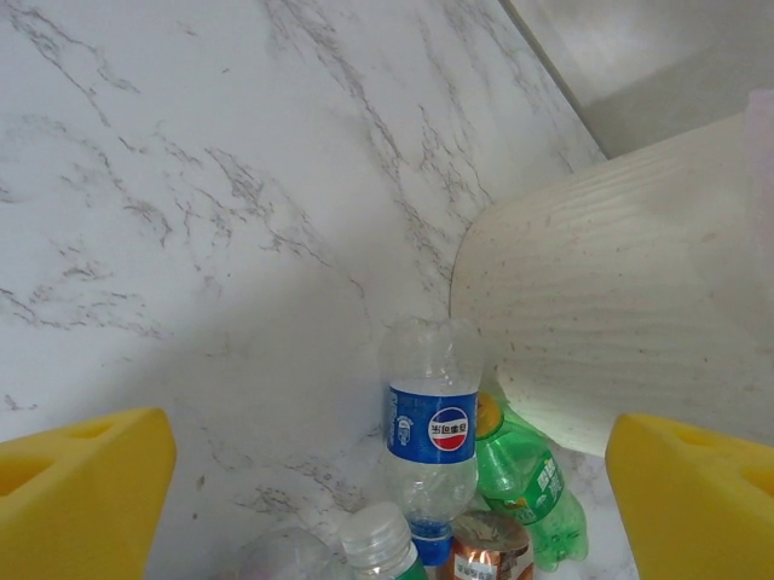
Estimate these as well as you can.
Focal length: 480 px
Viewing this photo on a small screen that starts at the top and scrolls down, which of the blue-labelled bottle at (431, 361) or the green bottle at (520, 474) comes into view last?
the green bottle
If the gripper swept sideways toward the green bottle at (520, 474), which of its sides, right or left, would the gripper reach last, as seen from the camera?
right
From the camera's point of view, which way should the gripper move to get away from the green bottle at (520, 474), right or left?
left
